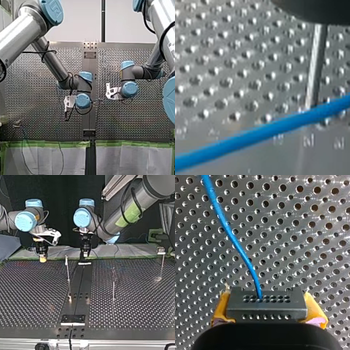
Going straight from the thin post seen at 314,67 to the spot at 207,121 covers 3 inches.
Going straight from the spot at 309,26 to the spot at 180,129 covers 5 inches.
Going straight from the spot at 261,10 to the spot at 182,129 covers 5 inches.
Going straight from the spot at 207,38 to the spot at 336,121 covers 5 inches.
The depth of the thin post seen at 314,67 is 12 inches.
